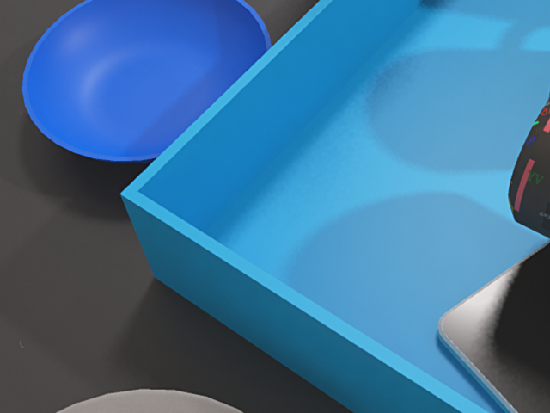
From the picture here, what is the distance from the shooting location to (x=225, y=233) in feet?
1.545

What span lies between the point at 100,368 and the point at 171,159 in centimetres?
11.3

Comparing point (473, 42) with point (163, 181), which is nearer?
point (163, 181)

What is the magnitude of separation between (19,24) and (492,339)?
384 mm

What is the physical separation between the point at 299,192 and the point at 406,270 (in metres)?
0.077

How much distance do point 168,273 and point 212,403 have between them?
0.078 m

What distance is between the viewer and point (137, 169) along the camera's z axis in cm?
50.8

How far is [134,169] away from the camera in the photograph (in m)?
0.507

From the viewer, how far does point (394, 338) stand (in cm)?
42.4

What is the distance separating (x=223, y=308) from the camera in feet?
1.388

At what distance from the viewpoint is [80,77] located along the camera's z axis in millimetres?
545

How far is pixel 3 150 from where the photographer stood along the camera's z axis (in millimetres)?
527

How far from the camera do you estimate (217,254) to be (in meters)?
0.377

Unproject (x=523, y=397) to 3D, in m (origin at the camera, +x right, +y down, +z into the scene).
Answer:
(0.113, 0.087, 0.392)

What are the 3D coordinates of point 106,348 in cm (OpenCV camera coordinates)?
(-8.6, 7.2, 44.1)

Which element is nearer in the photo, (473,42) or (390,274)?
(390,274)

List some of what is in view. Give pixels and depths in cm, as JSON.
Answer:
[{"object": "bowl", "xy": [137, 72], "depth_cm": 54.9}]

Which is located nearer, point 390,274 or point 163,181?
point 163,181
